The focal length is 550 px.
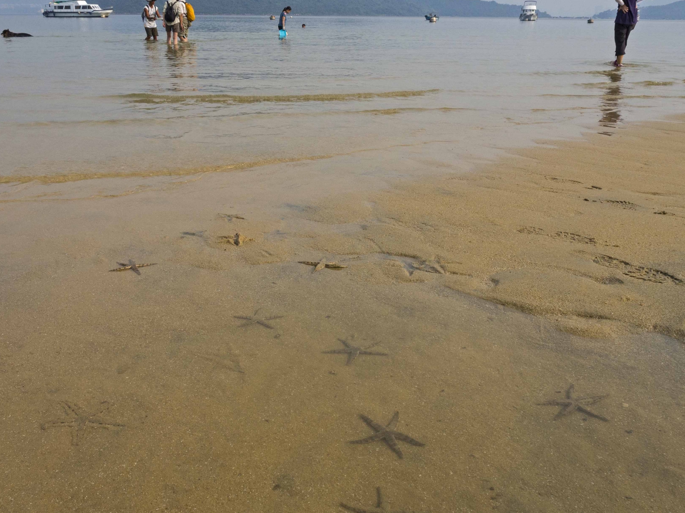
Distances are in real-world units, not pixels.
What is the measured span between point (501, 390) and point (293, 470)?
39.7 inches

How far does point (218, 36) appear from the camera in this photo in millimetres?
36293

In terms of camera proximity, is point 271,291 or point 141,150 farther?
point 141,150

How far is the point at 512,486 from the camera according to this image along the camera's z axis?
1878 mm

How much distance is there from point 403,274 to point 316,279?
0.54 meters

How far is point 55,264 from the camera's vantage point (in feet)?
11.1

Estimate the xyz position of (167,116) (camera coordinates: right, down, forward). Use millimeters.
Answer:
(-2866, -2277, 8986)

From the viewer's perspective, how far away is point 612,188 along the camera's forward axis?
17.5ft

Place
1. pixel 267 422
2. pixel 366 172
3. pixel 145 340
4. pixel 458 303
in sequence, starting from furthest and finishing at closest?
1. pixel 366 172
2. pixel 458 303
3. pixel 145 340
4. pixel 267 422

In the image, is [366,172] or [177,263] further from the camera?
[366,172]

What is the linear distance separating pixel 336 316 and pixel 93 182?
11.5 feet

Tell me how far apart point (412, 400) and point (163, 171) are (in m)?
4.27

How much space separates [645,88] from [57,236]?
45.7 feet

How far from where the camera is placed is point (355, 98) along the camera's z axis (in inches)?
453

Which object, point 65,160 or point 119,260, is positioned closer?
point 119,260

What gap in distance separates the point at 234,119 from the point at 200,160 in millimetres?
2919

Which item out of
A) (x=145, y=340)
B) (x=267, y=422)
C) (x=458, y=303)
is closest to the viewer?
(x=267, y=422)

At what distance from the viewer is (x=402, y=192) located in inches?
200

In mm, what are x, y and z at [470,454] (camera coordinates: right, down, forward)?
(459, 721, 2007)

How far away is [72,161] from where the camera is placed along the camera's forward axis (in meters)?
5.96

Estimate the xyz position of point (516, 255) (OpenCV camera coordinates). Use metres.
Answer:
(1.14, 0.00, 3.79)

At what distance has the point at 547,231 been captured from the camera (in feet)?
13.8

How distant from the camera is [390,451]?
1.99 m
